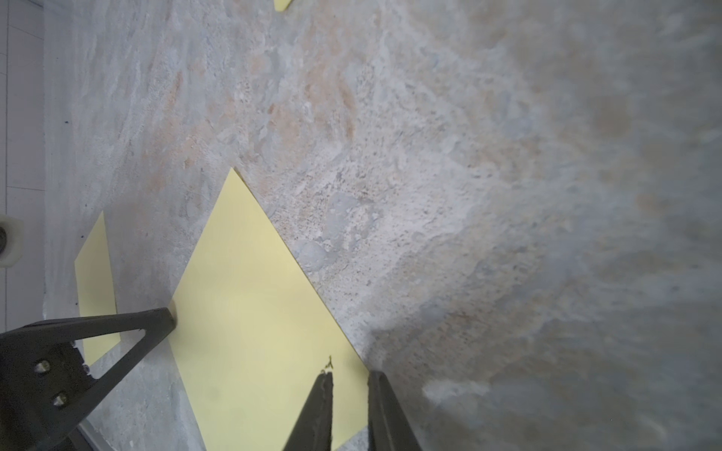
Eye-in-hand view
how far left or right do the fingers have to go to be in line with the paper at [257, 335]
[a] left 5 centimeters
[b] right 5 centimeters
a
How far in front of the tool tip does the paper at [257, 335] sit along the tool axis, ignoring sideways offset?
[a] 4 centimeters
[b] 2 centimeters
[c] 1 centimeter
a
